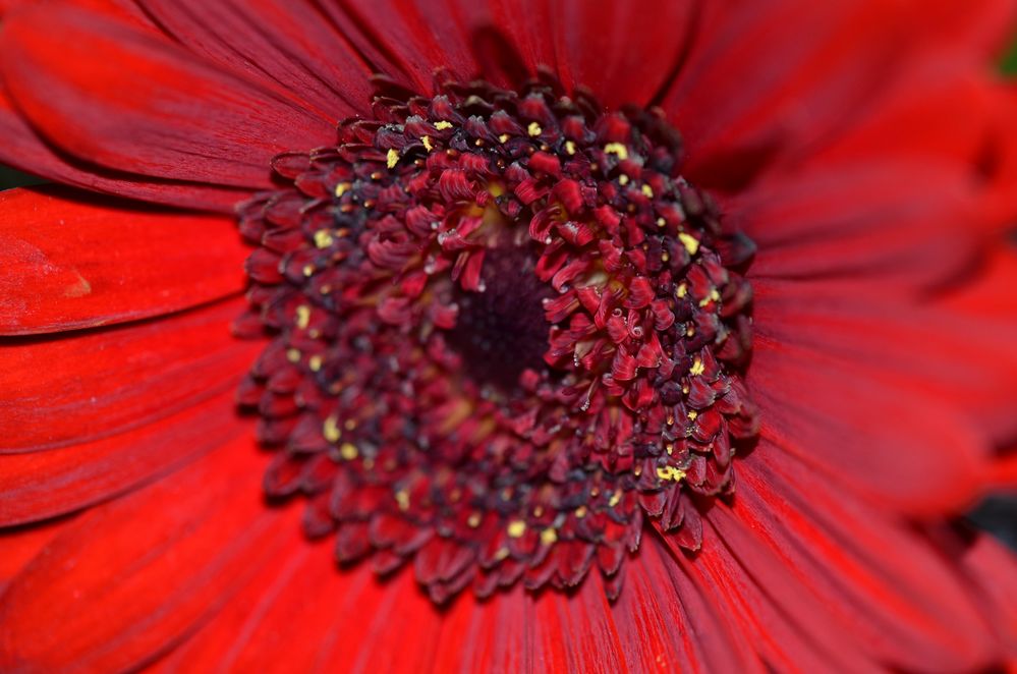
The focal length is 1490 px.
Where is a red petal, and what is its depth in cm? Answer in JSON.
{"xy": [860, 225], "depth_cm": 8.0}
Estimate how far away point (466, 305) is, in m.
0.113
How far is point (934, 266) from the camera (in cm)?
7.7
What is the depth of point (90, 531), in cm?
10.6
